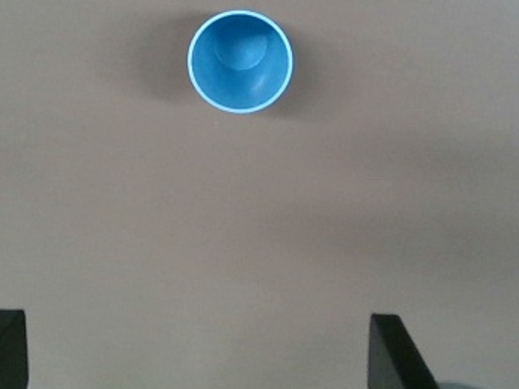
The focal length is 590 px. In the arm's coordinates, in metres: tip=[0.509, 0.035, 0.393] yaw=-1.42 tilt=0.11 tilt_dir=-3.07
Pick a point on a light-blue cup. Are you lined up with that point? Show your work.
Light-blue cup: at (239, 56)
Where the gripper would land: (226, 101)
Error right in the image ≈ 0.010 m
Error up in the image ≈ 0.025 m
Image right, in the arm's axes = (cos(yaw), sin(yaw)) = (cos(-1.42), sin(-1.42)) = (0.150, -0.989)
Image up, in the arm's axes = (-sin(yaw), cos(yaw)) = (0.989, 0.150)
Move = error right × image right + error up × image up = 0.010 × (0.150, -0.989) + 0.025 × (0.989, 0.150) = (0.026, -0.006) m
Goal = tip + move = (0.509, 0.035) + (0.026, -0.006) = (0.535, 0.029) m
Length of the move = √(0.026² + (-0.006)²) = 0.027 m
Lined up (within 0.02 m)? 0.027 ≥ 0.02, so no
